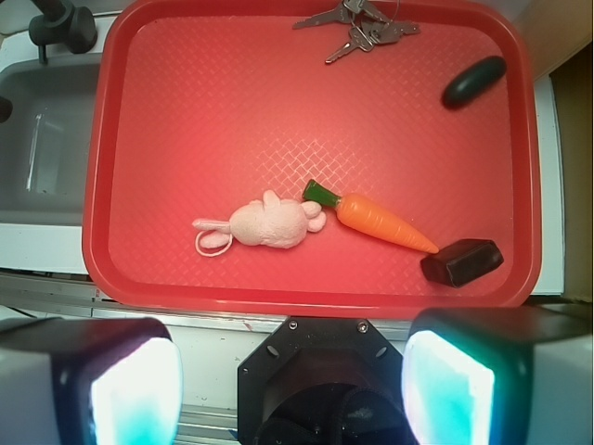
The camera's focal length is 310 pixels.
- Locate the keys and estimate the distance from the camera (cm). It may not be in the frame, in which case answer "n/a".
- (357, 26), 31.9 cm
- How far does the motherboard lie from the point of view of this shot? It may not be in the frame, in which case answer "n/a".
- n/a
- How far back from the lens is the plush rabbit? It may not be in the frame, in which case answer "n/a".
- ~28.4 cm
